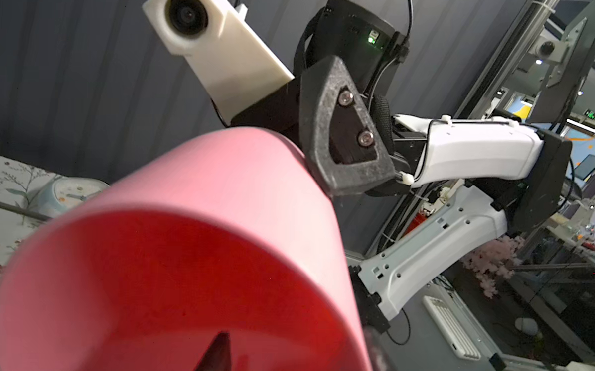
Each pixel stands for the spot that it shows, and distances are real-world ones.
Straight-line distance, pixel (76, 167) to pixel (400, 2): 657 mm.
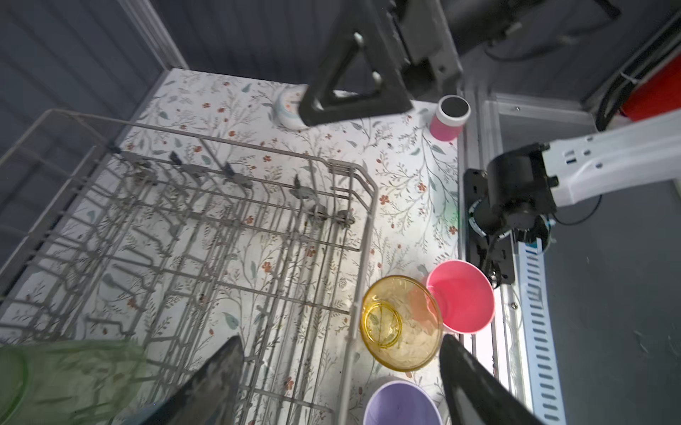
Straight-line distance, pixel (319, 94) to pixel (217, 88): 539 mm.
